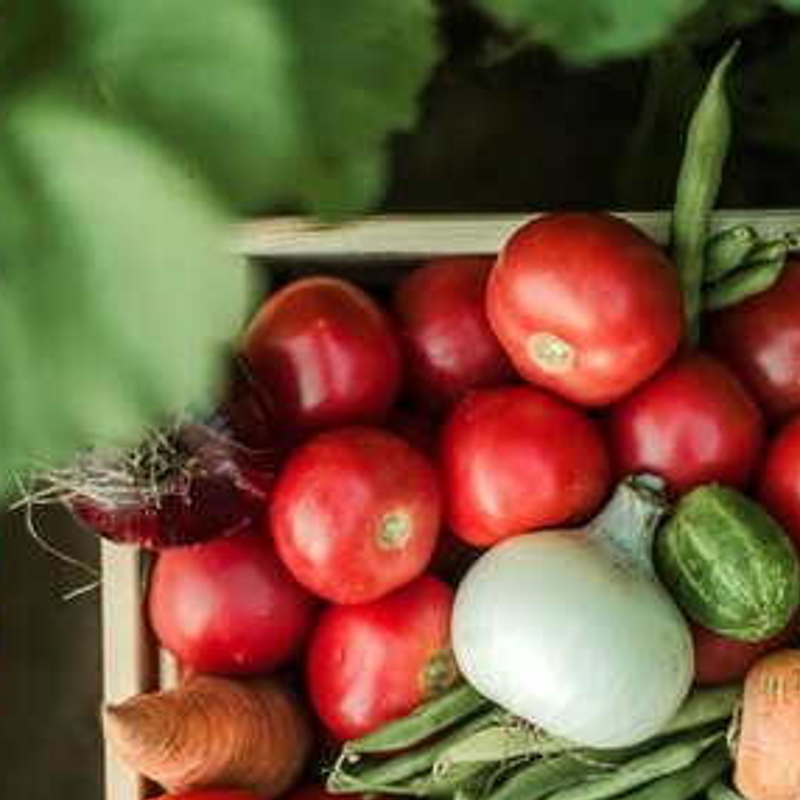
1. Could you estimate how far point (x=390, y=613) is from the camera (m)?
0.987m.
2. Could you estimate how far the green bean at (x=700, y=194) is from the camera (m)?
0.963m.
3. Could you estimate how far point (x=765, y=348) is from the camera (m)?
0.990m.
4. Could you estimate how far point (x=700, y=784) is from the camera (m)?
1.001m.
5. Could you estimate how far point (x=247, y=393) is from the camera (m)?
0.961m.
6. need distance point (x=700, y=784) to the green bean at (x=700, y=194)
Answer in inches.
8.8in.
